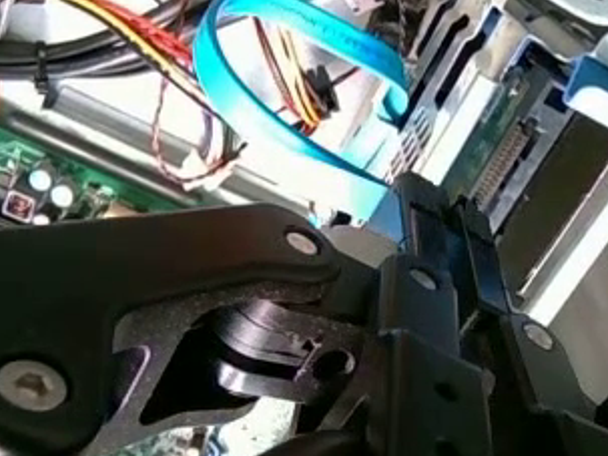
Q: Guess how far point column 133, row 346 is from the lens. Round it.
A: 9 centimeters
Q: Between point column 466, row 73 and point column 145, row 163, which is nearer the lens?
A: point column 466, row 73
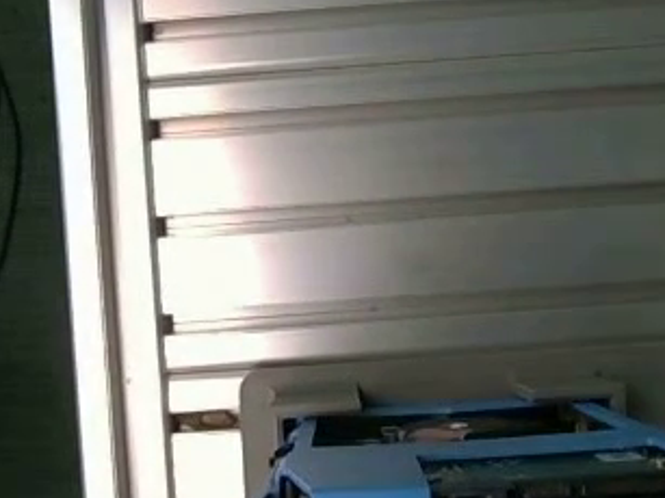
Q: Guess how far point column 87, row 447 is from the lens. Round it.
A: 35 centimeters
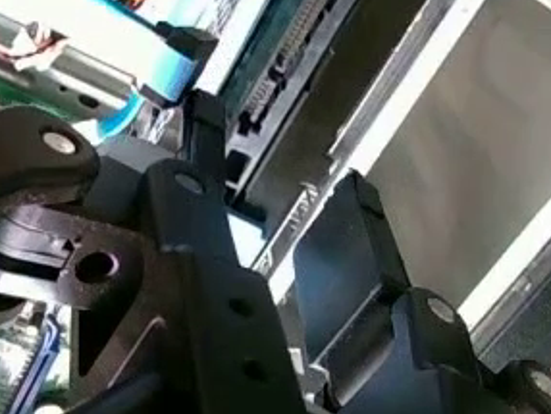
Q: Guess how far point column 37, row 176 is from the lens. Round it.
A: 10 centimeters
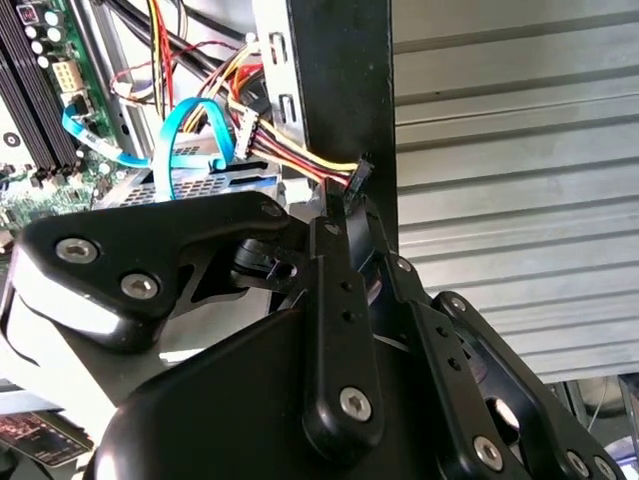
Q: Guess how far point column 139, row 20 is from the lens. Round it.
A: 24 centimeters
